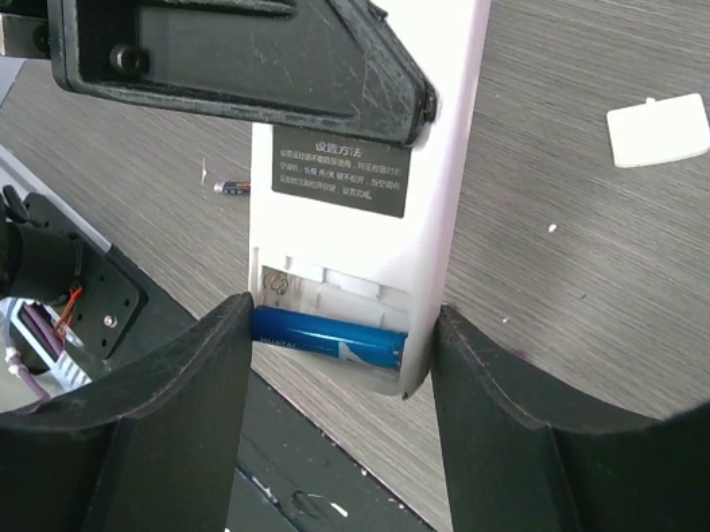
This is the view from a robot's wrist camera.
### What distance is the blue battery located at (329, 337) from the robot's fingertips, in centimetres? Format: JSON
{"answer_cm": 1.6}

